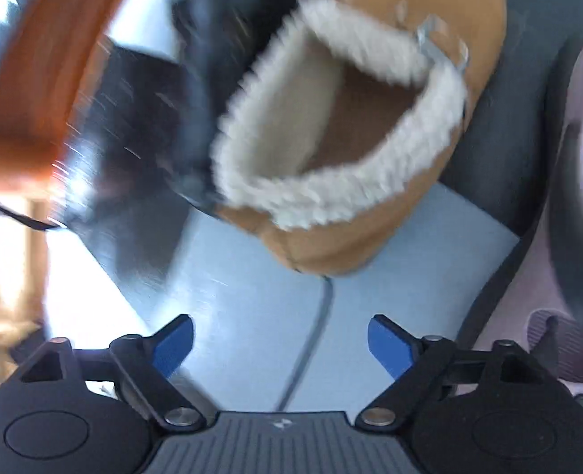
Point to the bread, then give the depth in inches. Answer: Not found.
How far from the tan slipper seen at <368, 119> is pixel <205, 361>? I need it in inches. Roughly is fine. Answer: 10 inches.
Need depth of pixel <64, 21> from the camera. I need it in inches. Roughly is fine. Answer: 12 inches.
